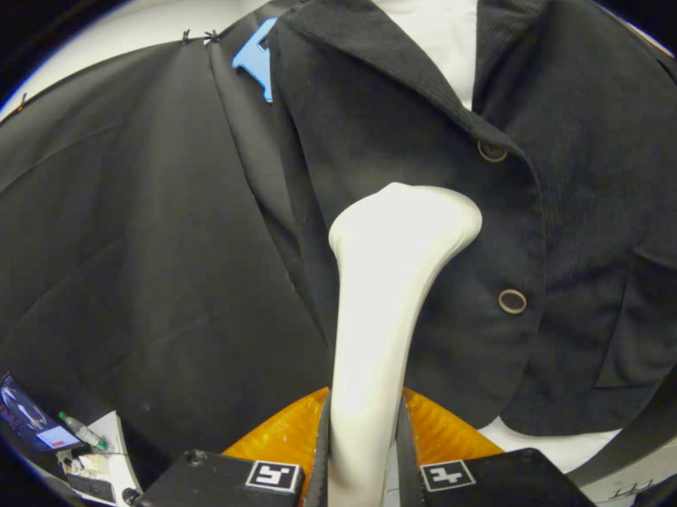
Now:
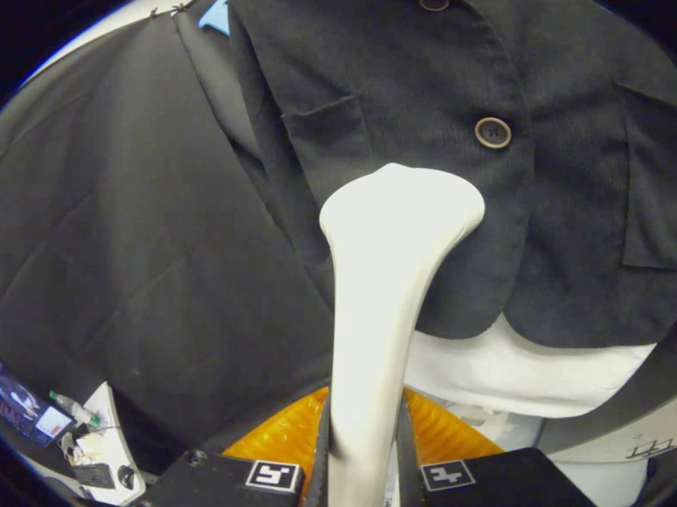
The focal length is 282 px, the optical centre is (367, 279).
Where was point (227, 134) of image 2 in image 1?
[257, 198]
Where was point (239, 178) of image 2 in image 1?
[265, 246]
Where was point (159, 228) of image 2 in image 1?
[186, 284]
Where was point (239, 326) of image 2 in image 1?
[252, 382]
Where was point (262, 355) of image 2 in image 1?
[270, 409]
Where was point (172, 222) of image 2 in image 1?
[199, 281]
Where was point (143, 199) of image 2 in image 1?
[173, 254]
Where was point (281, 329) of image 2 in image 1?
[291, 387]
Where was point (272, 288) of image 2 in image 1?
[286, 350]
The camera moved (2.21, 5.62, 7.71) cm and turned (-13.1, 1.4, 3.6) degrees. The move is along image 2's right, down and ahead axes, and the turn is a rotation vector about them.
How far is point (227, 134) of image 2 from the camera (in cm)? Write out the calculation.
In image 1: (257, 198)
Lens distortion: too large to triangulate
Depth by eye ≈ 65.7 cm
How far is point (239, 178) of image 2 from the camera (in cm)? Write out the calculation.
In image 1: (265, 246)
Lens distortion: too large to triangulate
Depth by eye ≈ 74.6 cm
